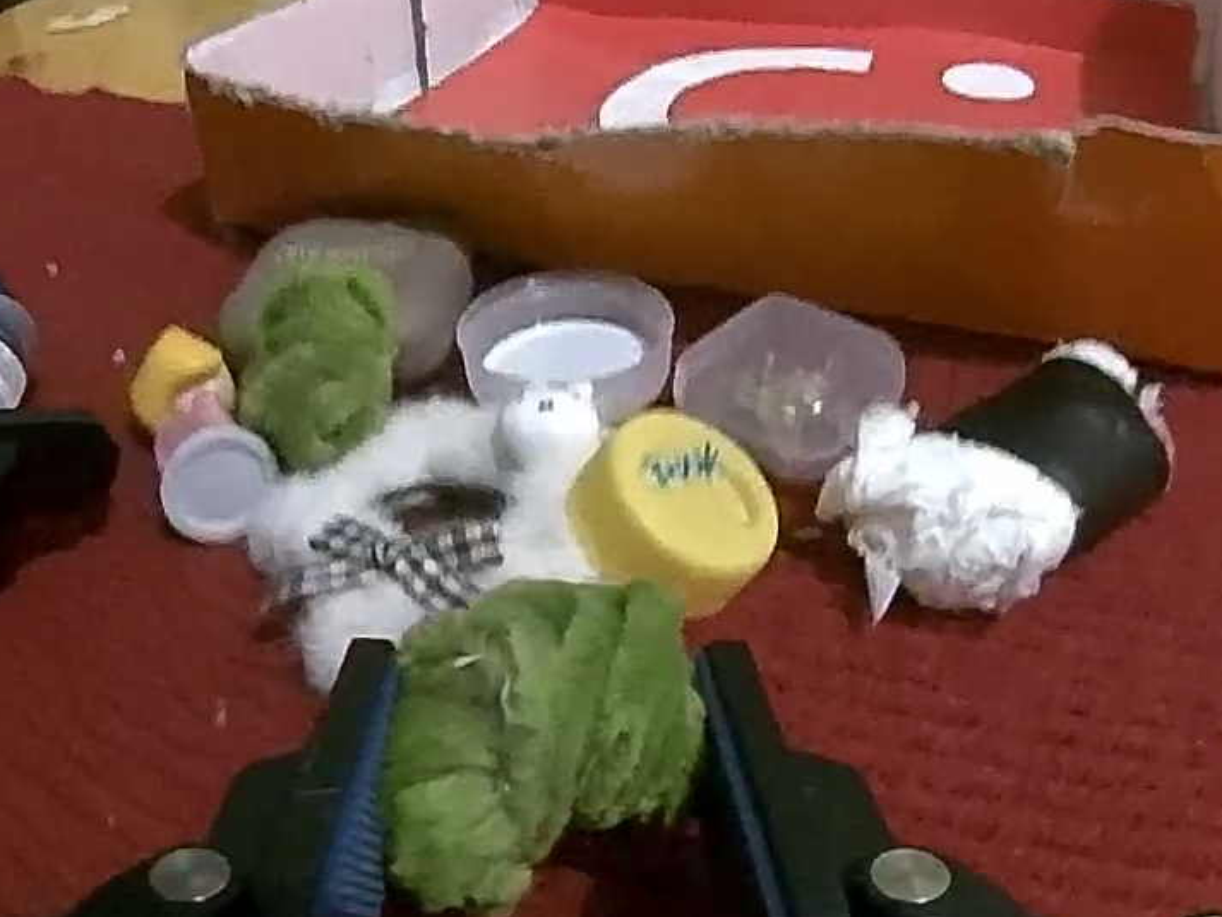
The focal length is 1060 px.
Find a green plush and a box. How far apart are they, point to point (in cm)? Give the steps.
Green plush: at (544, 705), depth: about 9.9 cm
Box: at (886, 24), depth: about 35.8 cm
Difference across the image: about 21.1 cm
Depth difference = 35.8 - 9.9 = 25.9 cm
Straight-line distance = sqrt(difference across the image^2 + depth difference^2) = sqrt(21.1^2 + 25.9^2) = 33.4 cm
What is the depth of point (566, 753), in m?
0.100
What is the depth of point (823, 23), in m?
0.368
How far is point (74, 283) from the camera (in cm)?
25.8
